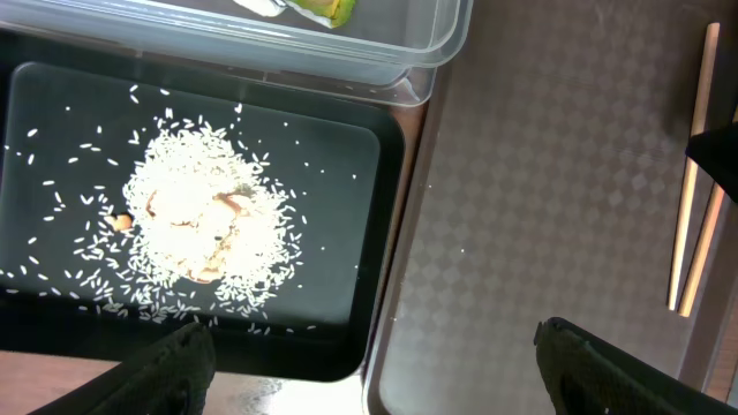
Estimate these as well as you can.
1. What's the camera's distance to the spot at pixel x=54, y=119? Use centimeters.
24.8
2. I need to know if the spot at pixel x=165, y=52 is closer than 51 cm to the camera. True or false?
True.
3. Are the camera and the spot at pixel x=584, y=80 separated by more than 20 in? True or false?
False.
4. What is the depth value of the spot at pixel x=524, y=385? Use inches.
12.4
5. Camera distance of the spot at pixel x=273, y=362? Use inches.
10.8
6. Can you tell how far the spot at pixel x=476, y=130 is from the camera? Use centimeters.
28.7
